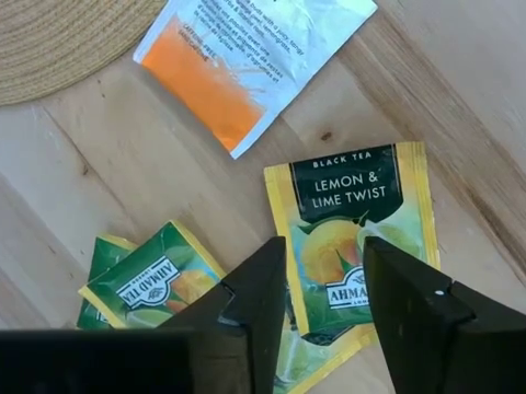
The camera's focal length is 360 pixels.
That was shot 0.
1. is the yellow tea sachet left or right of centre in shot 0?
left
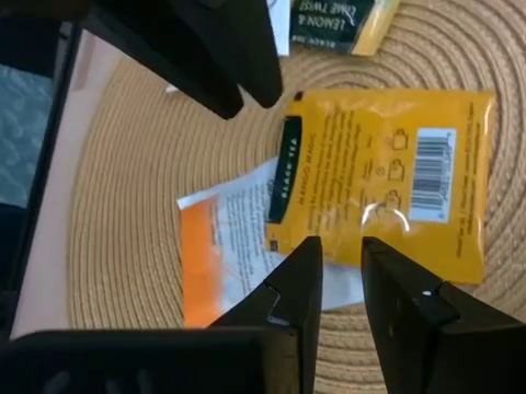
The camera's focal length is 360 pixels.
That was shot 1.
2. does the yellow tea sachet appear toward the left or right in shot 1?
right
